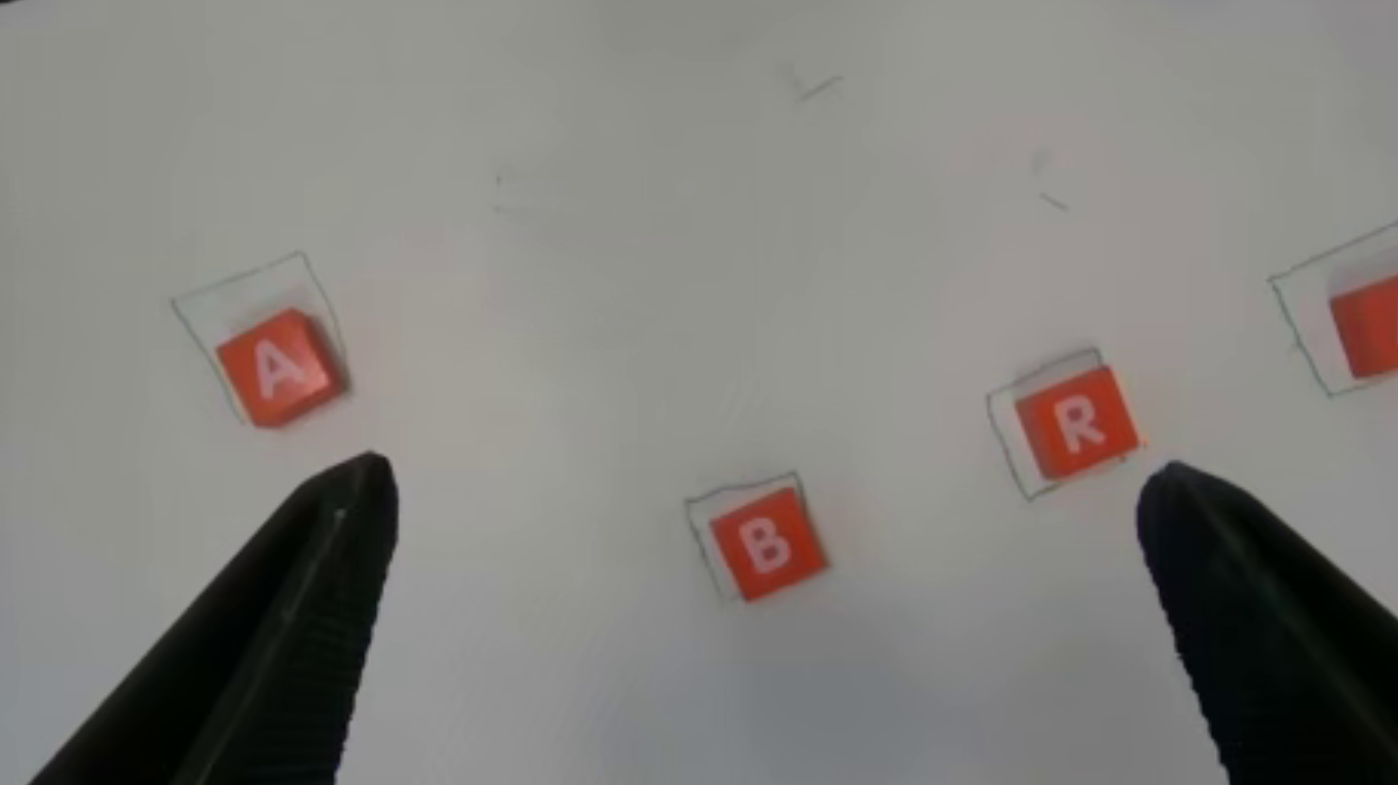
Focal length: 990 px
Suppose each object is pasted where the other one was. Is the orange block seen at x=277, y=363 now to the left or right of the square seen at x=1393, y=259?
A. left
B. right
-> B
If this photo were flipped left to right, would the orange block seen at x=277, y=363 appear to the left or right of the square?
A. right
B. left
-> A
